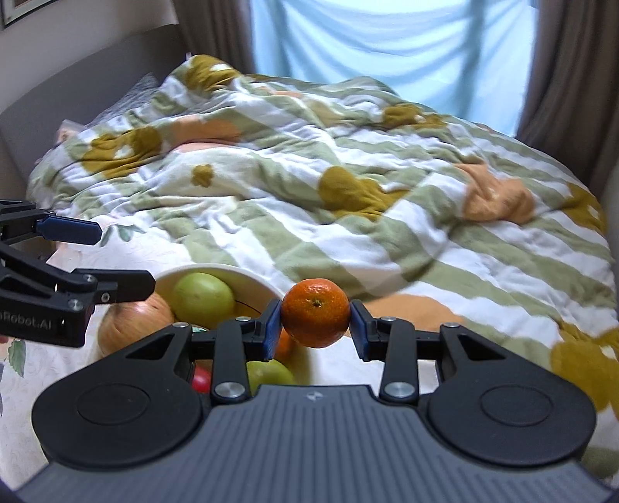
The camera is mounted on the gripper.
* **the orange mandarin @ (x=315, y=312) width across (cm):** 3.1
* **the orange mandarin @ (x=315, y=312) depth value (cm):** 12.0
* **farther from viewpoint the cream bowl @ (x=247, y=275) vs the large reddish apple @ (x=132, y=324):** cream bowl
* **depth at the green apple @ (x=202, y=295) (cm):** 20.0
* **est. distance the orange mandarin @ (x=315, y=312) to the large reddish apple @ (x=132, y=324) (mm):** 131
